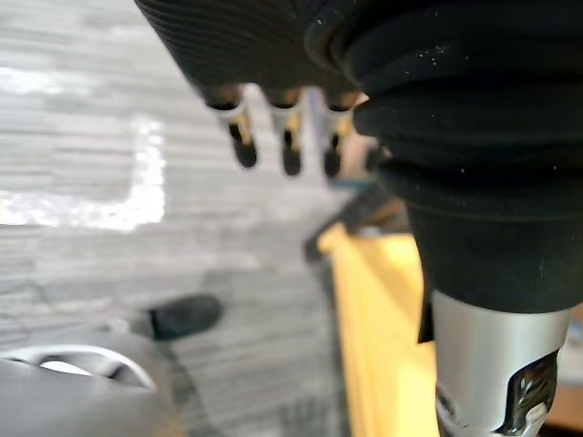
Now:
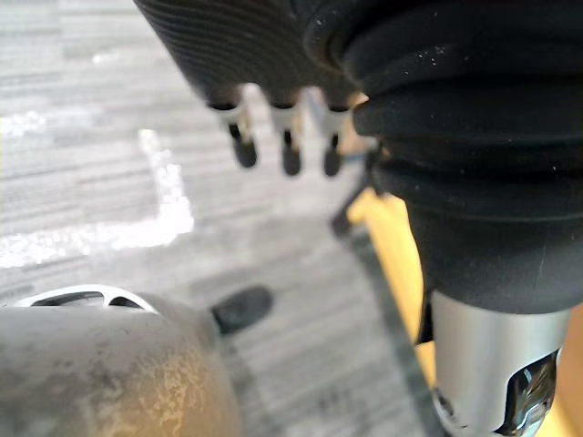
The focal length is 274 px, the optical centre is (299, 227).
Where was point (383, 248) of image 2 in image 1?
[341, 287]
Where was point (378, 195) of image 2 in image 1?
[348, 229]
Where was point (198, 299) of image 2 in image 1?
[141, 296]
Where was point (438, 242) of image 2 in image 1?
on the gripper
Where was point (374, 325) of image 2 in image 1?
[322, 362]
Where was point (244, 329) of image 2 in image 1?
[183, 336]
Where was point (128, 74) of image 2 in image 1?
[139, 53]
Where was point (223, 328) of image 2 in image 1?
[158, 332]
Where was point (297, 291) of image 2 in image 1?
[250, 309]
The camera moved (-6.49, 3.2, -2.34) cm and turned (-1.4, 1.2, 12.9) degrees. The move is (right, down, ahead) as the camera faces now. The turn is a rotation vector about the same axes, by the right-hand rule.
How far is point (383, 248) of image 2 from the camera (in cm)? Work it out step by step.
Same point in image 1: (341, 287)
Lens distortion: small
Corrected for the turn = (341, 287) rotated by (1.4, -1.2, -12.9) degrees = (346, 270)
Shift in x = 346 - 383 = -37 px
Pixels from centre = 346 - 299 = 47 px
Depth = (focal length × move right - pixels from centre × move ahead) / shift = (274 × (-6.49) - 47 × (-2.34)) / (-37) = (-1778.26 - (-109.98)) / (-37) = -1668.28 / (-37) = 45.1 cm
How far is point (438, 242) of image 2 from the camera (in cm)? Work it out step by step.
Same point in image 1: it moves with the camera, so can't triangulate
Estimated depth ≈ 6.4 cm
